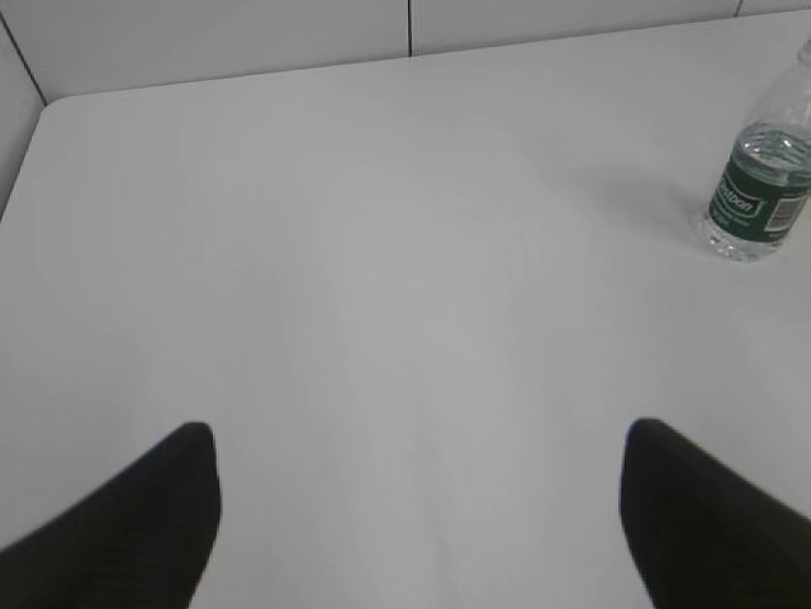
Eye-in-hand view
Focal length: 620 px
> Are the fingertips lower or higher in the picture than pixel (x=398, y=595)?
higher
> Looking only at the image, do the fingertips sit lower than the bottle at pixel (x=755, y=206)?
yes
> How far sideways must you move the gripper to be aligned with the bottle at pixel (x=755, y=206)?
right by 22.8 cm
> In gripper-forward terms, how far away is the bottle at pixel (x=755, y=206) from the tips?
about 31.1 cm
